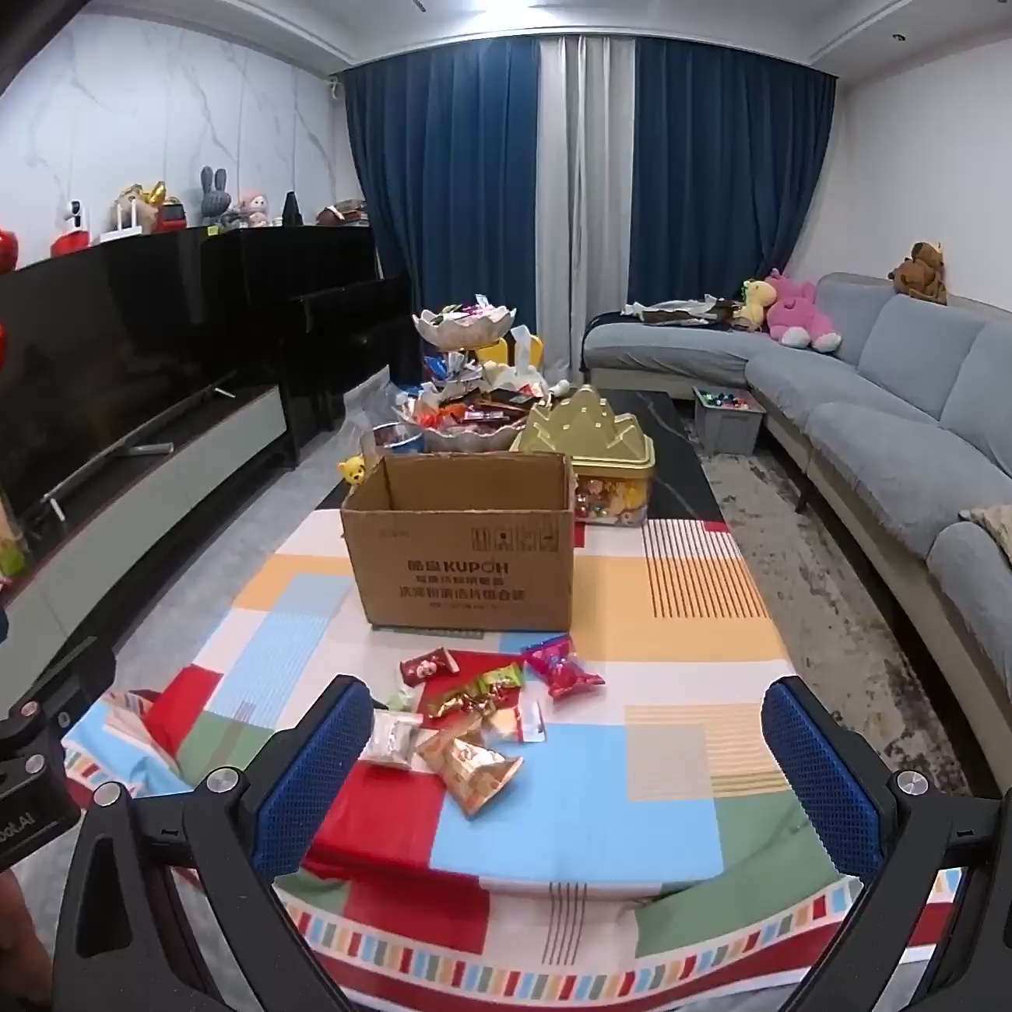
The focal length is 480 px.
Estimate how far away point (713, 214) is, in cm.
227.6
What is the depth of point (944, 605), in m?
0.73
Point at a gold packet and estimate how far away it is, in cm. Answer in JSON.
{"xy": [472, 771], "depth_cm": 33.8}
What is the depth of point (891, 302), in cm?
164.9
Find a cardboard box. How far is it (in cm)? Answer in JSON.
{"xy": [454, 539], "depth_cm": 44.1}
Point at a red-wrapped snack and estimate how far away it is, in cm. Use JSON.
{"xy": [553, 662], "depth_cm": 44.1}
